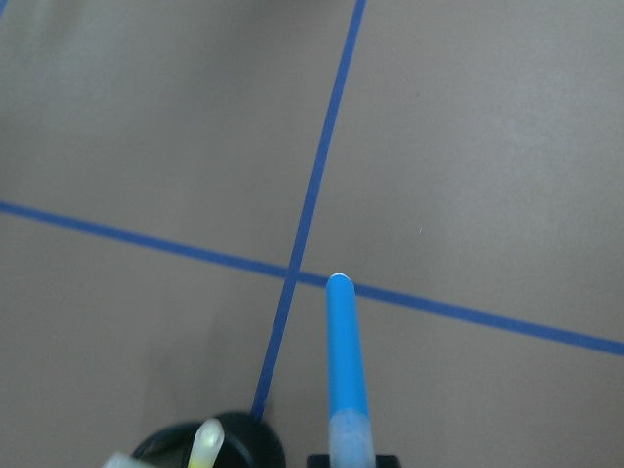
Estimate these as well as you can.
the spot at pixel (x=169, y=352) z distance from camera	362 mm.
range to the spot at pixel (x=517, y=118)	393 mm.
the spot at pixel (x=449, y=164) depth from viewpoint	388 mm.
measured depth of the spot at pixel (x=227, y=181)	403 mm.
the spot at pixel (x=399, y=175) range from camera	389 mm.
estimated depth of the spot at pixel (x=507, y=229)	366 mm.
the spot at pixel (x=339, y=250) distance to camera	374 mm.
